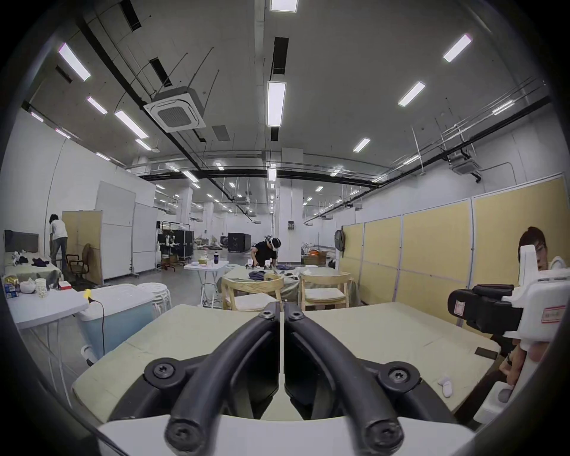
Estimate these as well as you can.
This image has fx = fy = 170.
Determine whether the spot at x=326, y=133 is positioned at a distance of less than 3.2 m from the camera. (yes/no)
Answer:
no
What is the distance between the spot at x=337, y=312 and the spot at x=351, y=112, measured point to point? Use a full sentence.
Answer:
Between the spot at x=337, y=312 and the spot at x=351, y=112, the distance is 6.02 m.
How much farther than the spot at x=385, y=107 is the spot at x=235, y=131 from the camera? Use a full sentence.
Answer:
The additional distance from the camera to the spot at x=235, y=131, beyond the spot at x=385, y=107, is 1.91 m.
Check: the spot at x=264, y=223 nearer than 20 m to camera? (yes/no)
Answer:
yes
How far is the spot at x=385, y=107 away from the spot at x=264, y=223? Use a full sentence.
Answer:
The spot at x=264, y=223 lies at a distance from the spot at x=385, y=107 of about 7.35 m.
The spot at x=351, y=112 closer than 7 m to the lens? (yes/no)
Answer:
yes
The spot at x=235, y=131 to the spot at x=326, y=133, how far? Use a full sentence.
Answer:
The estimated distance from the spot at x=326, y=133 to the spot at x=235, y=131 is 3.66 m.
